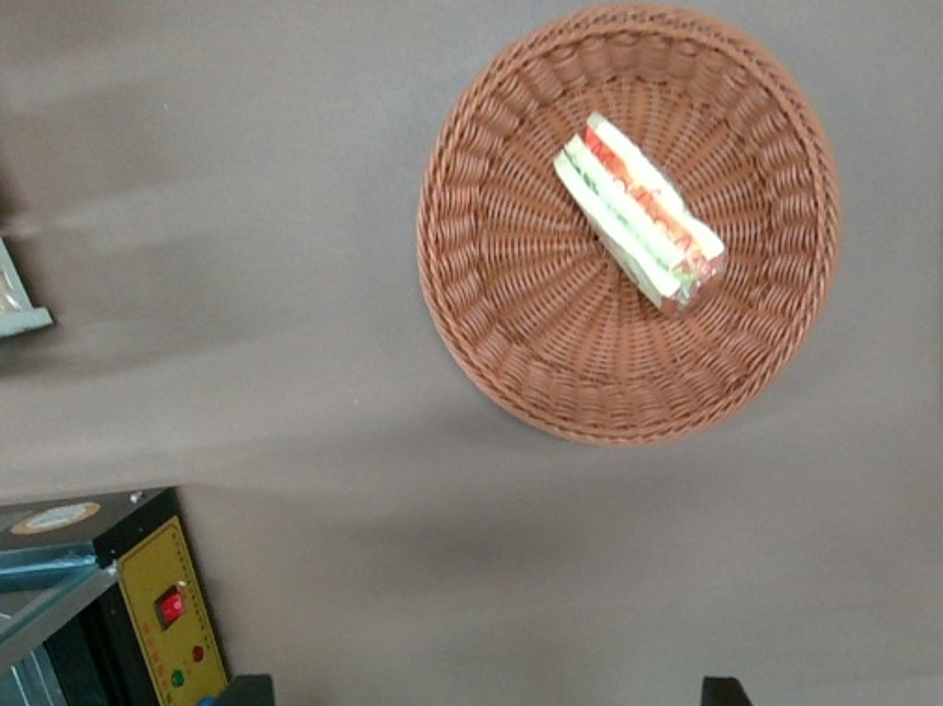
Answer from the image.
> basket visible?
Yes.
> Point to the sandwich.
(636, 209)
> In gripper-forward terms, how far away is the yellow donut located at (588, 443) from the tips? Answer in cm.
No yellow donut in view.
